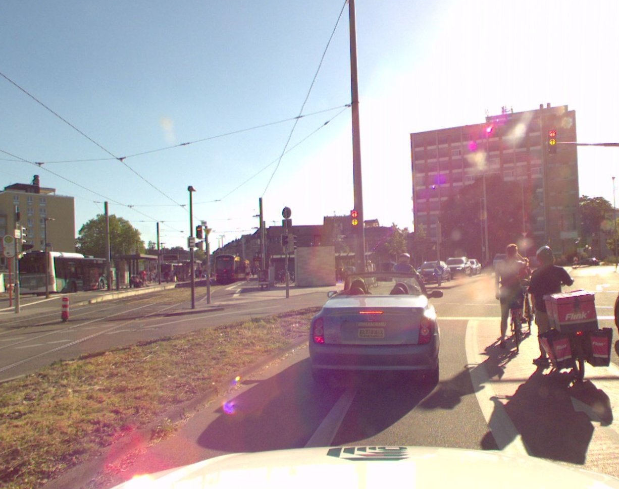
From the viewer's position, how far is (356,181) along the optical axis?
54.3 feet

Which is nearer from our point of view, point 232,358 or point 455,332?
point 232,358

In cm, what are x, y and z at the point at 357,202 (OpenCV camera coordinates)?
(171, -138, 1652)

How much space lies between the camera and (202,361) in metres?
7.41

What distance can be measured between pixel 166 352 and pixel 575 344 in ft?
20.2

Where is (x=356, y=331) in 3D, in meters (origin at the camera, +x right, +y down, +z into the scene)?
(0.59, 1.04, 5.89)

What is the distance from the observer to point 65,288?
37899 millimetres

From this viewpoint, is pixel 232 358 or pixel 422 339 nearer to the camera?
pixel 422 339

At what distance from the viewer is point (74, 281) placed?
130 ft

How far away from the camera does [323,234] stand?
240ft

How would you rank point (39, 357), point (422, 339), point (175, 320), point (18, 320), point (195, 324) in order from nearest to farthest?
point (422, 339) < point (39, 357) < point (195, 324) < point (175, 320) < point (18, 320)

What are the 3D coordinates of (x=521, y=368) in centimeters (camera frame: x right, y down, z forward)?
(299, 172, 654)

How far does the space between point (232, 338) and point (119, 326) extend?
7.15m

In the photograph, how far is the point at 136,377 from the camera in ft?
21.4

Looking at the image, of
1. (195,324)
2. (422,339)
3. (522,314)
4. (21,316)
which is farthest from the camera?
(21,316)

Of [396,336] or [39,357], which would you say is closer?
[396,336]

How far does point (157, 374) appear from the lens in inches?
264

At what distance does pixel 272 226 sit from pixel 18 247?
51.0 m

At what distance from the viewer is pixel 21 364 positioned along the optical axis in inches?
363

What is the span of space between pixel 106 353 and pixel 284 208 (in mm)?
17261

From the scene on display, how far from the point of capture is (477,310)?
47.5 feet

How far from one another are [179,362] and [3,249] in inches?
889

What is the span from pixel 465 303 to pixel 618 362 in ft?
33.7
